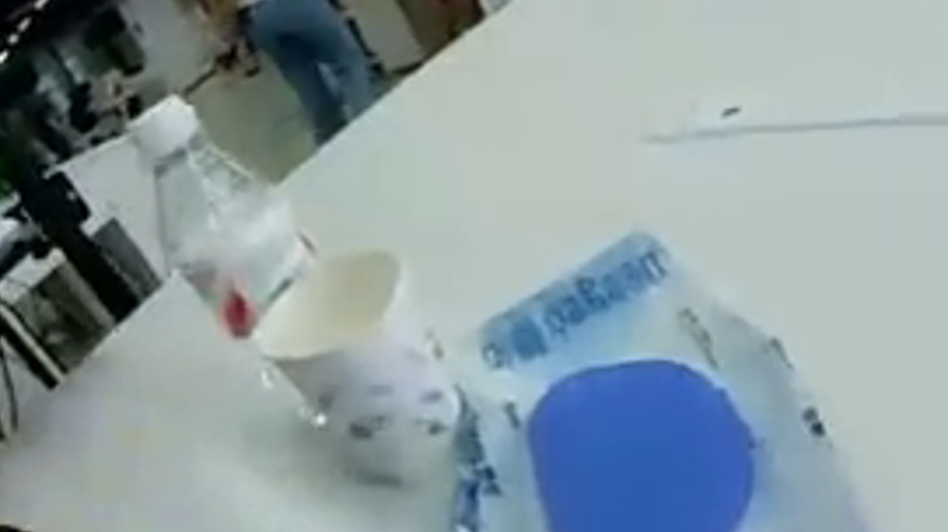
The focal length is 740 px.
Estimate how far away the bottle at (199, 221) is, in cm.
34.4
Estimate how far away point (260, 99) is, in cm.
471.4
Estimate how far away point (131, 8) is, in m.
4.67
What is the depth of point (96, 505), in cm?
42.2
